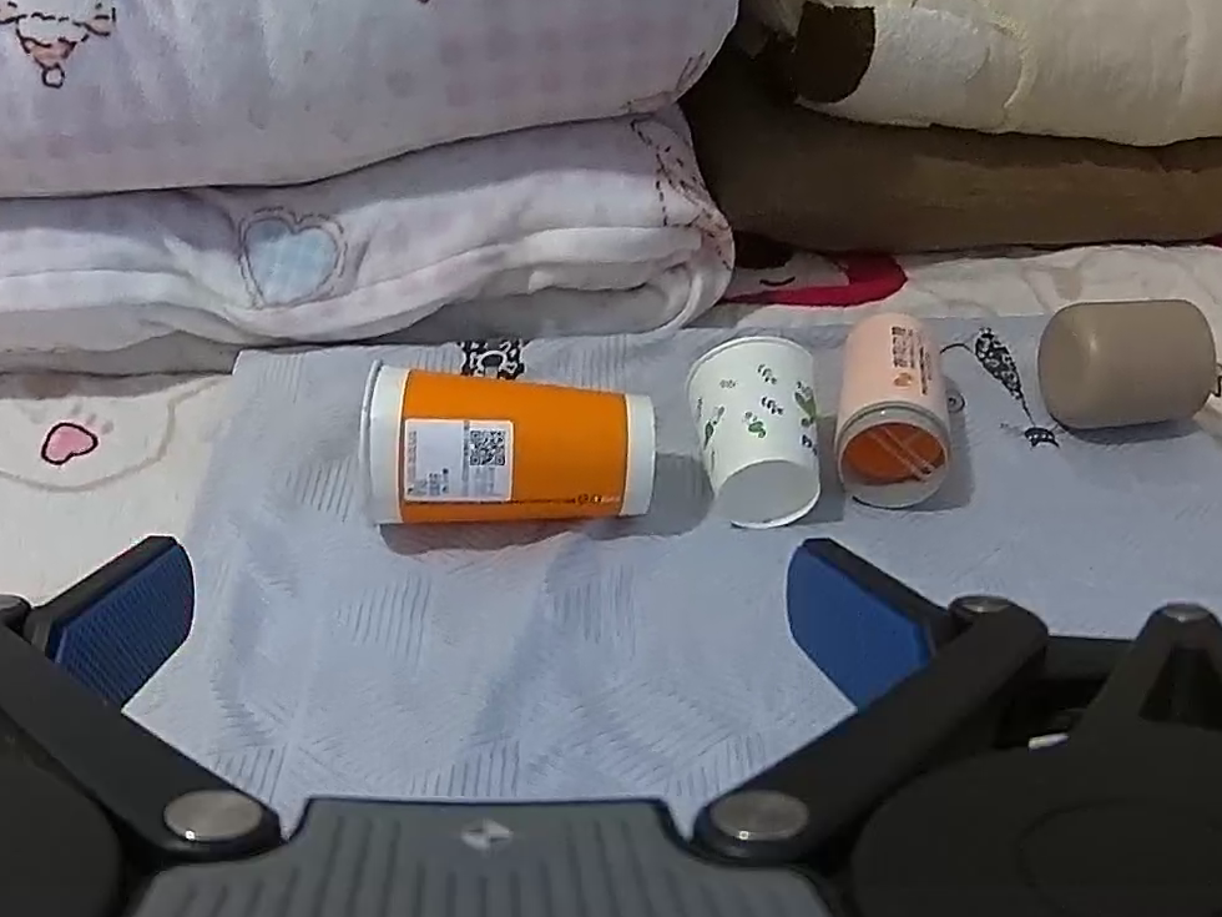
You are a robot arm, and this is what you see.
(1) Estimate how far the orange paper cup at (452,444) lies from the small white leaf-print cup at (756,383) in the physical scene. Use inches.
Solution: 6.2 in
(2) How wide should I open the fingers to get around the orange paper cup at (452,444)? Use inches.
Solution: 2.6 in
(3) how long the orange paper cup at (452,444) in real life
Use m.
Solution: 0.134 m
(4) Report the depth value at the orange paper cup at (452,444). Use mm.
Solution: 421 mm
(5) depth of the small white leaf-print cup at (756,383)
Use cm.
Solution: 45.3 cm
